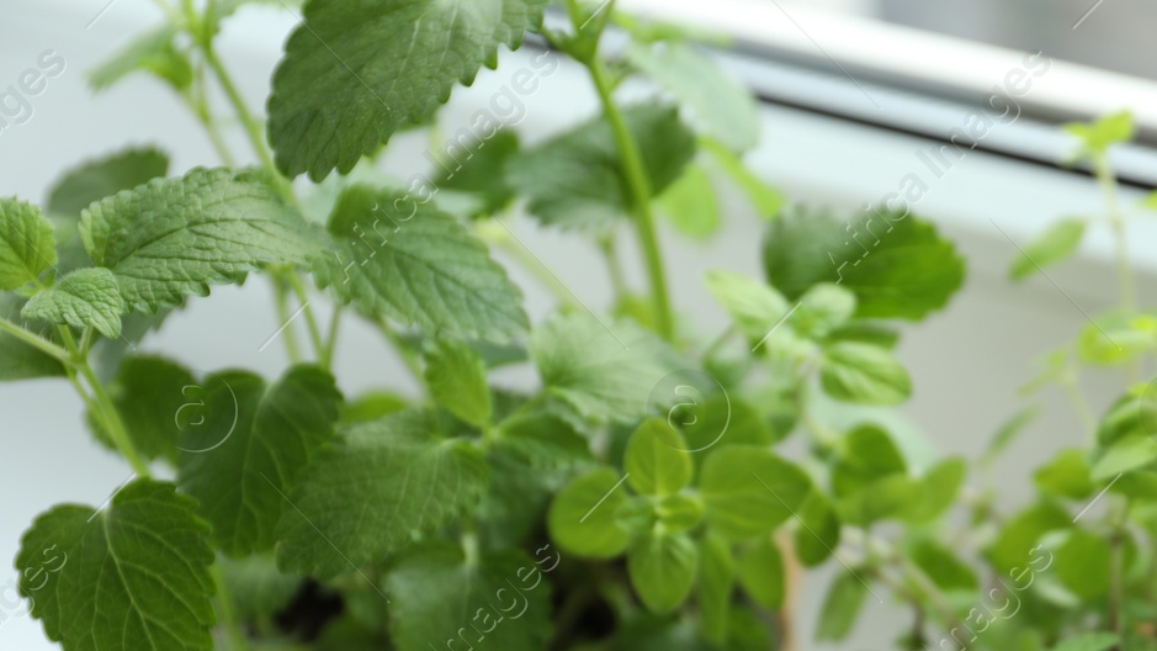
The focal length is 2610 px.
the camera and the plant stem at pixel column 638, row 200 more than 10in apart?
Yes.
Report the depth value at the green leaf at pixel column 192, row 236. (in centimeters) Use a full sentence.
Seen from the camera, the green leaf at pixel column 192, row 236 lies at a depth of 40.0cm.
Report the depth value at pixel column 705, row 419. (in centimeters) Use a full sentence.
The z-distance from the camera to pixel column 705, row 419 is 45.2cm.
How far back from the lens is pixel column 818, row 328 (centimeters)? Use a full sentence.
In camera coordinates, pixel column 818, row 328 has a depth of 44.3cm.
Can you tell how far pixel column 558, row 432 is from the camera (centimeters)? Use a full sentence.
The camera sees pixel column 558, row 432 at a depth of 43.3cm.
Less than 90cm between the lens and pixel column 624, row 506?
Yes.
